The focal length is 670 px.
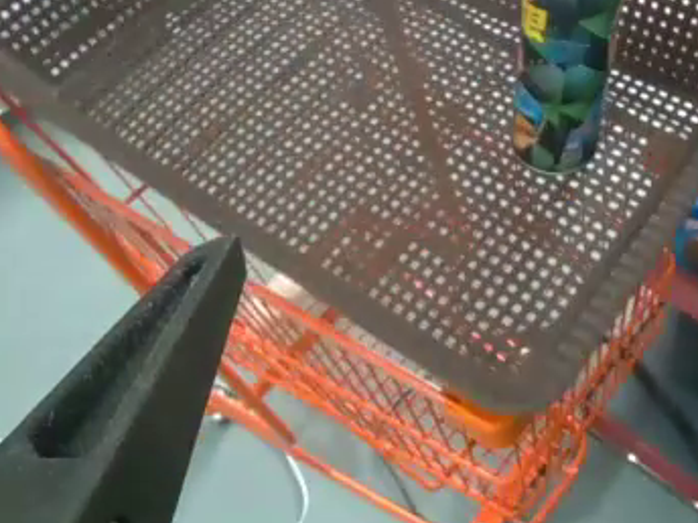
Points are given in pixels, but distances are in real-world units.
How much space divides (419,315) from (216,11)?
354mm

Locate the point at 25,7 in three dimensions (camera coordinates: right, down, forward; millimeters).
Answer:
(-246, -196, 565)

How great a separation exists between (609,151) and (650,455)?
72.6cm

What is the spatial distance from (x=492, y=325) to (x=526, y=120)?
0.141 metres

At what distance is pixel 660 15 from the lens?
0.482 m

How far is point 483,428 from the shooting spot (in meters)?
0.388

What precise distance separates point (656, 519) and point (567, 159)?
79.4 cm

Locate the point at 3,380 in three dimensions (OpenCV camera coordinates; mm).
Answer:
(-682, 240, 1420)

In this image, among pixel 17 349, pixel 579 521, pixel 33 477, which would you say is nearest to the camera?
pixel 33 477

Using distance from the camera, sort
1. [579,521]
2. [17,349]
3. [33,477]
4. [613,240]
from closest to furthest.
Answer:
[33,477], [613,240], [579,521], [17,349]

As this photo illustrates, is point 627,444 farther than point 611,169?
Yes

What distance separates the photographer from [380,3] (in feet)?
1.961

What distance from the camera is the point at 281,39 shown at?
0.593m

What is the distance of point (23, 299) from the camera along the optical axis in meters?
1.495

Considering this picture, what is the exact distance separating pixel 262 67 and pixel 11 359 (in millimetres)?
1111

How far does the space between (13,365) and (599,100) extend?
1348 mm

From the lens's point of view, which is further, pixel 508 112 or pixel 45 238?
pixel 45 238

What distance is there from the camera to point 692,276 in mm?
703

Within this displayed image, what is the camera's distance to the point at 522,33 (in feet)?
1.277

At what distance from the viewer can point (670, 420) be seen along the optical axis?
3.333 ft

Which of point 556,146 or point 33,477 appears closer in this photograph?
point 33,477

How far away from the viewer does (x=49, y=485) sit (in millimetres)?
79

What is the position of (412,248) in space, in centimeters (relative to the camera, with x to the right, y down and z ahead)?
(4.6, -0.9, 46.8)
